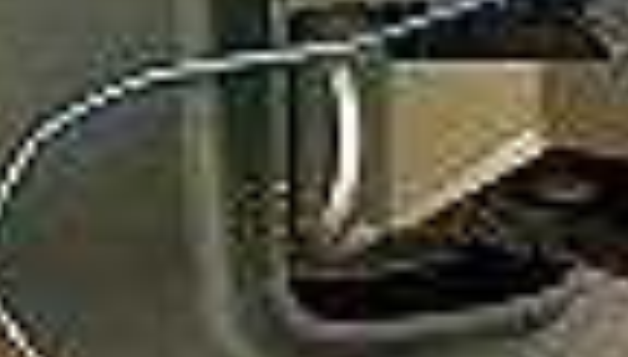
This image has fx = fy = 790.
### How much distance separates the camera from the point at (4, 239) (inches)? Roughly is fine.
I'd say 15 inches.

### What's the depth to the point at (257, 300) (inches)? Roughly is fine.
It's roughly 17 inches from the lens.

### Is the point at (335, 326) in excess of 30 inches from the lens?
Nope

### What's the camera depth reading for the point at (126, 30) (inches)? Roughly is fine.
Looks like 15 inches.

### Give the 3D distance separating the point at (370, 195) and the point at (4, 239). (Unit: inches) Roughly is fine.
Estimated: 7 inches.

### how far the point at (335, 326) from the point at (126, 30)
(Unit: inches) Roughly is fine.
roughly 7 inches

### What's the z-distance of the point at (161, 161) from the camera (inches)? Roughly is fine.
The point at (161, 161) sits about 16 inches away.

